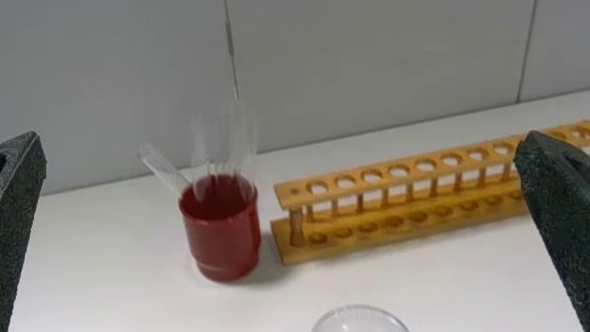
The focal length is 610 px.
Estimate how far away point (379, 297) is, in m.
0.599
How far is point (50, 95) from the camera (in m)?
0.747
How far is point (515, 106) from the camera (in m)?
0.843
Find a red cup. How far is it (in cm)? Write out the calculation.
Pixel: (218, 214)
Endpoints: (211, 176), (237, 278)
Size in pixels = sqrt((237 - 211)^2 + (278 - 176)^2) = 105 px
Real size: about 11.0 cm
Distance from the camera = focal length * real size / size in pixels = 610 * 11.0 / 105 = 63.9 cm
